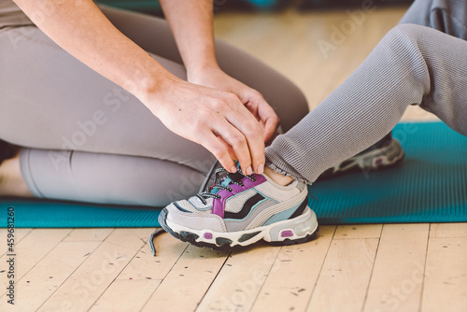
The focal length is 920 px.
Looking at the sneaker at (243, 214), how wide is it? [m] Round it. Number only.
0.1
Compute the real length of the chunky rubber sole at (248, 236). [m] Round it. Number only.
0.2
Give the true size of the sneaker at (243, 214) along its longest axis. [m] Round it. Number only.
0.2
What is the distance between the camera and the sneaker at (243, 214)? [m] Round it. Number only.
1.2
